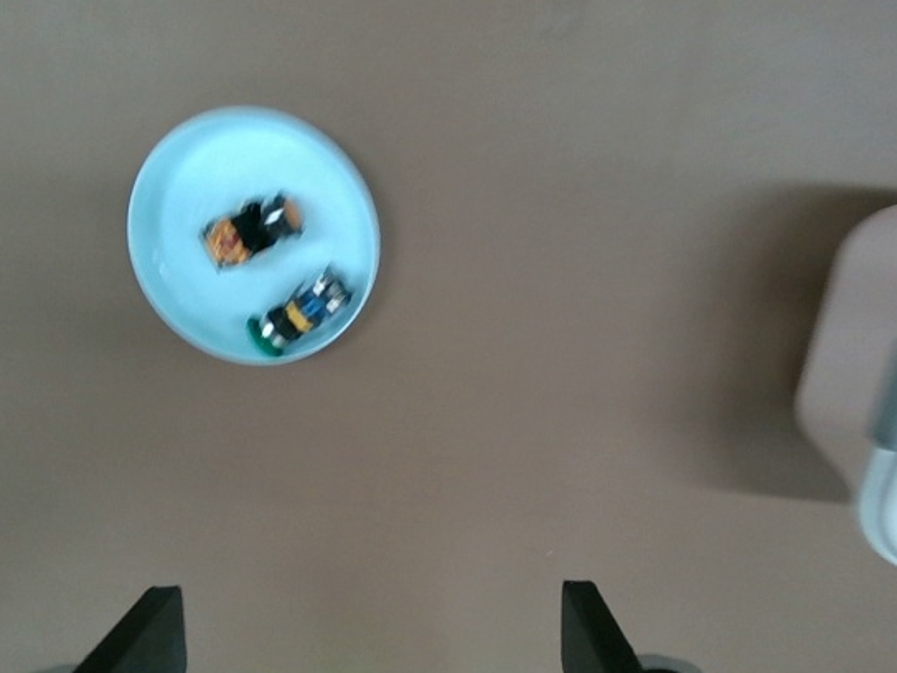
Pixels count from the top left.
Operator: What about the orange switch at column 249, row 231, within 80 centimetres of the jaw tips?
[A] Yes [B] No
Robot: A
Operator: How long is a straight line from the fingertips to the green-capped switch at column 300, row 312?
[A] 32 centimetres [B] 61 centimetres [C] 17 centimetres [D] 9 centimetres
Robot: A
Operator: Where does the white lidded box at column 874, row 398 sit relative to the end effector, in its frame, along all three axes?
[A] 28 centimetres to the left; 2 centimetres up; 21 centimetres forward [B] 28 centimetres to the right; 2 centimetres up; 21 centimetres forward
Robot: B
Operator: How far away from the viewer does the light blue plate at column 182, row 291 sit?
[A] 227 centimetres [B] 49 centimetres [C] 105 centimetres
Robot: B
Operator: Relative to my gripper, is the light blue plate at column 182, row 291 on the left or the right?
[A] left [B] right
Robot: A
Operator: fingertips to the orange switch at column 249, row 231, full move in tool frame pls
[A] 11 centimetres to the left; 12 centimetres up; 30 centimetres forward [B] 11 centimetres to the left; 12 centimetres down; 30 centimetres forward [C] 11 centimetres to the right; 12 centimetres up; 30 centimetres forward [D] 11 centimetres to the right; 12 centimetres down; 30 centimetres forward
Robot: A
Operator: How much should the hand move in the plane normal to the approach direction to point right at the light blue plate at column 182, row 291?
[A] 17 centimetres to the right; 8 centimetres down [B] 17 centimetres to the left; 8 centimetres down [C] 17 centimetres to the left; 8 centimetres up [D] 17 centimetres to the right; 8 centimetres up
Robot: C
